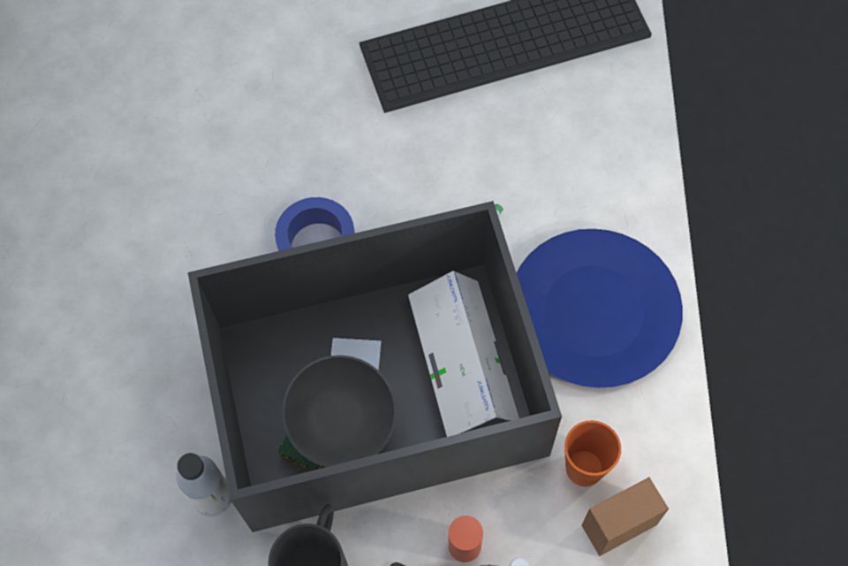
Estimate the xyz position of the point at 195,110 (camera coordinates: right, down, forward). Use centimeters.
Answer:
(-34.7, -26.1, 176.4)

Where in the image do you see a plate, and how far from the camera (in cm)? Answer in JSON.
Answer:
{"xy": [601, 307], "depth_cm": 161.6}

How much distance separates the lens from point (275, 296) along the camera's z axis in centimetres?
156.8

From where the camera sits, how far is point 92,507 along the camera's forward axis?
1514 millimetres

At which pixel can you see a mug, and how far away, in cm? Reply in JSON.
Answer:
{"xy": [308, 544], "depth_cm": 148.6}

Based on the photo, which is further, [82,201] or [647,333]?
[82,201]

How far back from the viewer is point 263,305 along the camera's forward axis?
1583 millimetres

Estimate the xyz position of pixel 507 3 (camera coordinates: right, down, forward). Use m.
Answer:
(0.131, -0.437, 1.821)

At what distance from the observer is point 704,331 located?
2257mm

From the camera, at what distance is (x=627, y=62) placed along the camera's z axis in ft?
5.869

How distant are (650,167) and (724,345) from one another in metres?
0.655

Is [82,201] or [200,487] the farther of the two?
[82,201]

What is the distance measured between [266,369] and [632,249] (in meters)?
0.538

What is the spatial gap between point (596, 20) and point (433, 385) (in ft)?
2.170

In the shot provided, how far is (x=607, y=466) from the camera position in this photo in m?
1.486

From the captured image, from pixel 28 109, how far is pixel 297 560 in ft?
2.665

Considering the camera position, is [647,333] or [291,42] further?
[291,42]

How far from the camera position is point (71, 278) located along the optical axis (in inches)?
65.00

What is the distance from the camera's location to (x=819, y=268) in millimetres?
2309
